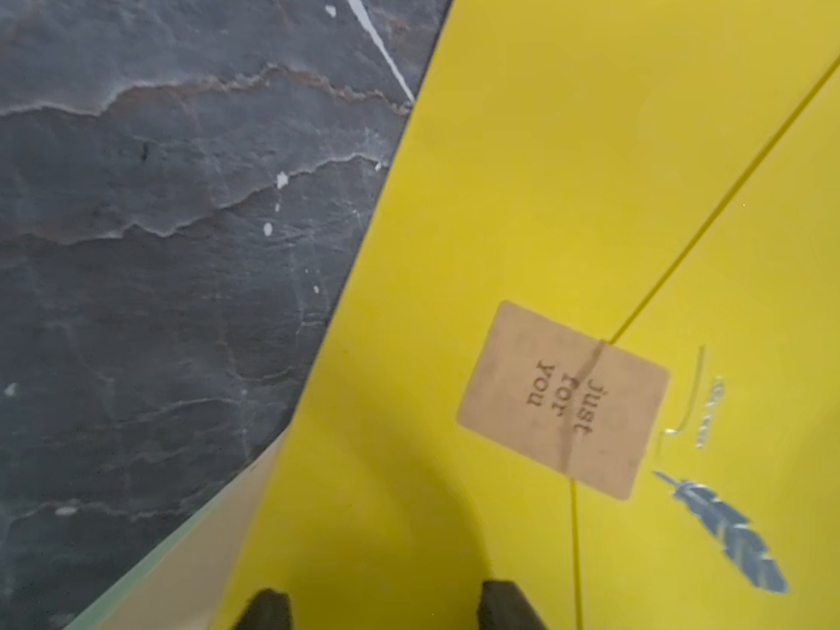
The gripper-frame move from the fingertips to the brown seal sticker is 39 mm right, 27 mm up and 30 mm forward.
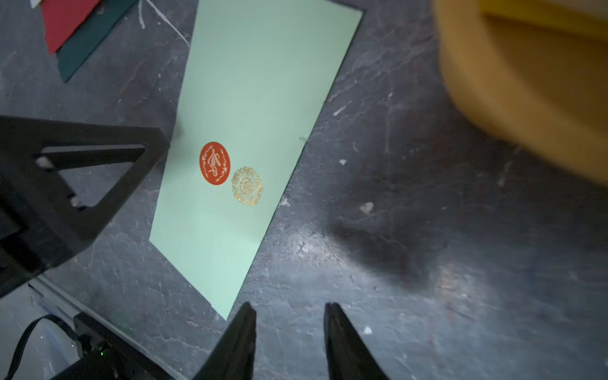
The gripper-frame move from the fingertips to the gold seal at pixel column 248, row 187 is 33 mm left, 22 mm up and 73 mm forward.
